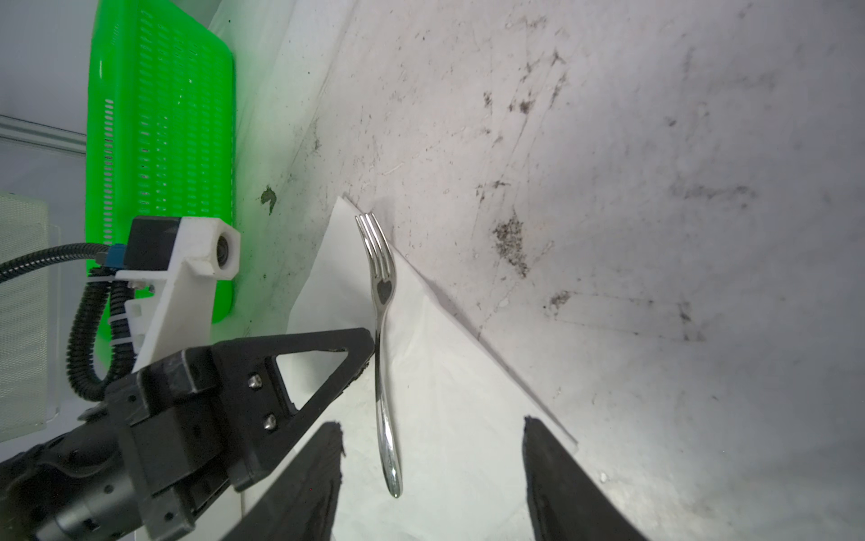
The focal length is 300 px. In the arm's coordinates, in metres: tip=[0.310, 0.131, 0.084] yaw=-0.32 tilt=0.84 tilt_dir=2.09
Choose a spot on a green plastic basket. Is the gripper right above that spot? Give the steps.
Green plastic basket: at (159, 140)
Where the gripper would land: (513, 380)
Gap right in the image ~ -0.302 m
Gap up in the image ~ 0.167 m
Image right, in the arm's axes = (cos(yaw), sin(yaw)) = (cos(-0.32), sin(-0.32)) = (0.949, -0.315)
Image up, in the arm's axes = (-sin(yaw), cos(yaw)) = (0.315, 0.949)
Move = gap right * image right + gap up * image up = -0.302 * (0.949, -0.315) + 0.167 * (0.315, 0.949) = (-0.234, 0.254) m
Target = tip + move = (0.310, 0.131) + (-0.234, 0.254) = (0.076, 0.385) m
Distance to move = sqrt((-0.234)**2 + 0.254**2) = 0.345 m
Lined up (within 0.02 m)? 0.345 >= 0.02, so no
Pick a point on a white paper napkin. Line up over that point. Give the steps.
White paper napkin: at (449, 398)
Where the gripper would land: (513, 380)
Gap right in the image ~ -0.037 m
Gap up in the image ~ -0.015 m
Image right, in the arm's axes = (cos(yaw), sin(yaw)) = (cos(-0.32), sin(-0.32)) = (0.949, -0.315)
Image up, in the arm's axes = (-sin(yaw), cos(yaw)) = (0.315, 0.949)
Move = gap right * image right + gap up * image up = -0.037 * (0.949, -0.315) + (-0.015) * (0.315, 0.949) = (-0.040, -0.003) m
Target = tip + move = (0.310, 0.131) + (-0.040, -0.003) = (0.270, 0.128) m
Distance to move = sqrt((-0.040)**2 + (-0.003)**2) = 0.040 m
Lined up before moving (within 0.02 m)? 0.040 >= 0.02, so no
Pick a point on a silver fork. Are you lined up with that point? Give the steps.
Silver fork: at (381, 328)
Where the gripper would land: (513, 380)
Gap right in the image ~ -0.088 m
Gap up in the image ~ 0.016 m
Image right, in the arm's axes = (cos(yaw), sin(yaw)) = (cos(-0.32), sin(-0.32)) = (0.949, -0.315)
Image up, in the arm's axes = (-sin(yaw), cos(yaw)) = (0.315, 0.949)
Move = gap right * image right + gap up * image up = -0.088 * (0.949, -0.315) + 0.016 * (0.315, 0.949) = (-0.078, 0.043) m
Target = tip + move = (0.310, 0.131) + (-0.078, 0.043) = (0.232, 0.174) m
Distance to move = sqrt((-0.078)**2 + 0.043**2) = 0.089 m
Lined up (within 0.02 m)? 0.089 >= 0.02, so no
